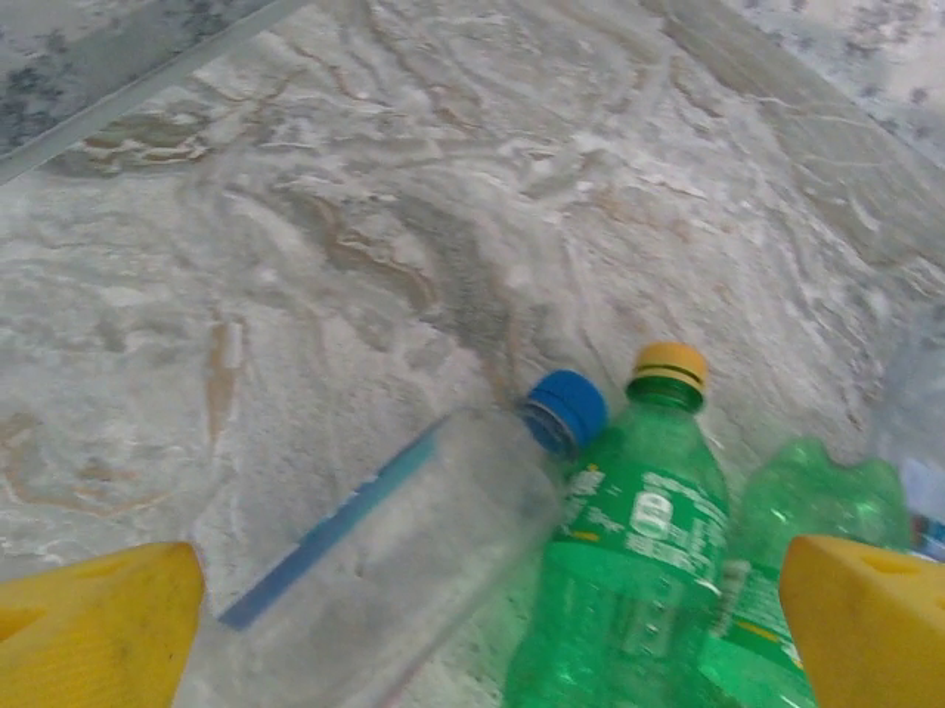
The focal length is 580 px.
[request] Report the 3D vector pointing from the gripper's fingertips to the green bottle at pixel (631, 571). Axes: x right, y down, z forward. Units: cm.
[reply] (4.6, 3.2, 8.7)
